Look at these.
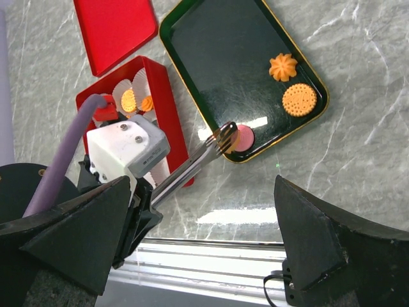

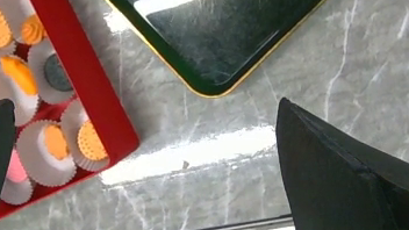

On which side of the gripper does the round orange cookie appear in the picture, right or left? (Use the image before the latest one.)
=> Right
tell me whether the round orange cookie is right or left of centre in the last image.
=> Left
